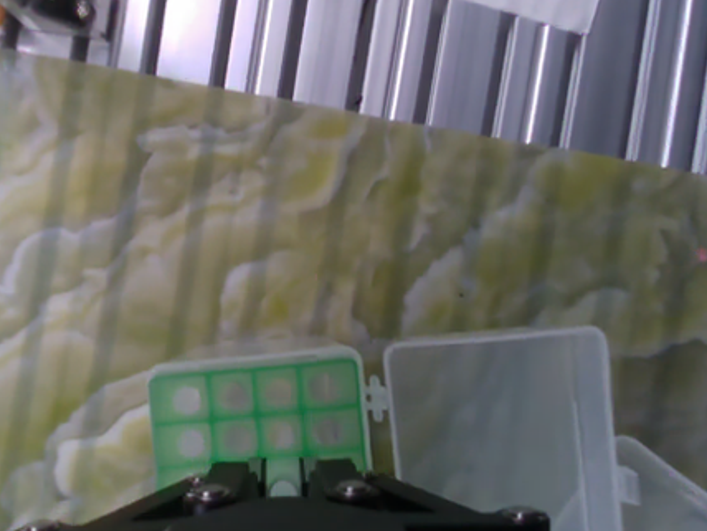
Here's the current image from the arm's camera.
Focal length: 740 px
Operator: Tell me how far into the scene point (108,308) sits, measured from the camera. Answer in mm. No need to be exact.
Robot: 414
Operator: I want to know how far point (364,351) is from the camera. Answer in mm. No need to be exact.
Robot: 428
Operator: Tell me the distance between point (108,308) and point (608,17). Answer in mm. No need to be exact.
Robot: 334
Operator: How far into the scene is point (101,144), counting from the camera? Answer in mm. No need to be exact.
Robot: 415
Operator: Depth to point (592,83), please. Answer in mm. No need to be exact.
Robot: 447
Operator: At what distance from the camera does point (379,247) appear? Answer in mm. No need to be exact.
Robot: 430
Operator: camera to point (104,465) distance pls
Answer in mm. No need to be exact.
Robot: 413
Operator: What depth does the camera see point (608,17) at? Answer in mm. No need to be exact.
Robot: 449
